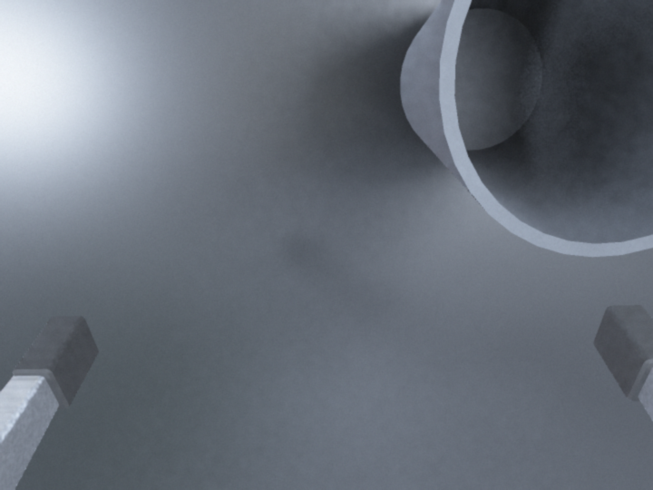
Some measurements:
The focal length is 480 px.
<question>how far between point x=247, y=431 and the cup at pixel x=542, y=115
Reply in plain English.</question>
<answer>In the real scene, point x=247, y=431 and the cup at pixel x=542, y=115 are separated by 0.17 m, point to point.</answer>
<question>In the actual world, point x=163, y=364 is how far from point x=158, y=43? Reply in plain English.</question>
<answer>The estimated distance from point x=158, y=43 to point x=163, y=364 is 0.12 m.</answer>
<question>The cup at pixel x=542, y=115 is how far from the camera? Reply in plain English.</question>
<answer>The distance between the lens and the cup at pixel x=542, y=115 is 0.17 m.</answer>
